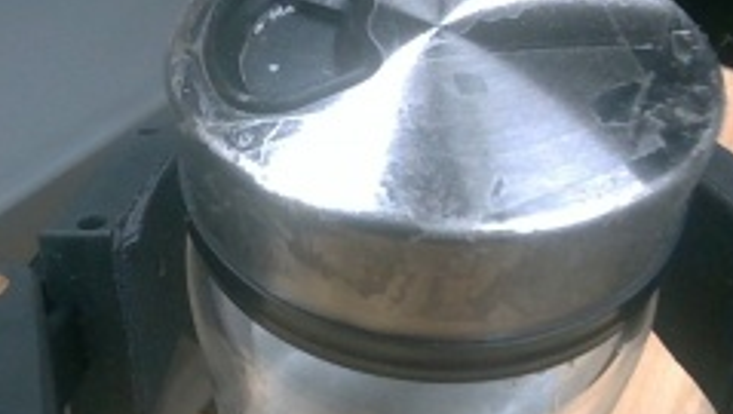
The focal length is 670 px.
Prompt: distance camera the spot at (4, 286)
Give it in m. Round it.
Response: 0.07

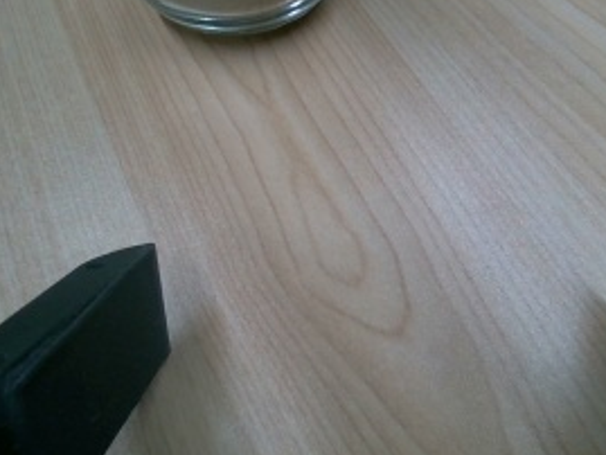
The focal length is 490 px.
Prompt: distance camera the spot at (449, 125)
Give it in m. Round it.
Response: 0.16

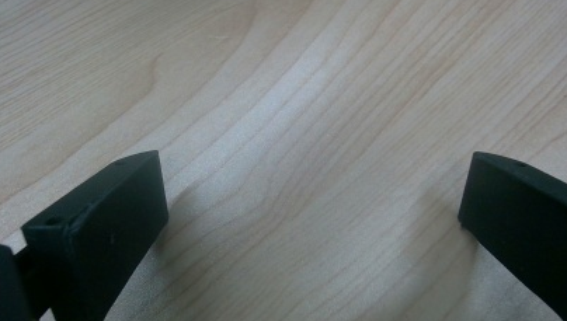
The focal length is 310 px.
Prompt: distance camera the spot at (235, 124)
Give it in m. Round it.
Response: 0.10

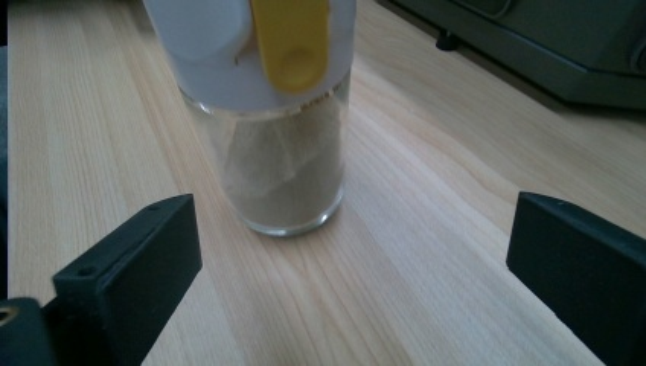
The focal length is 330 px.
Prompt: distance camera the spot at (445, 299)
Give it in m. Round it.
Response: 0.09

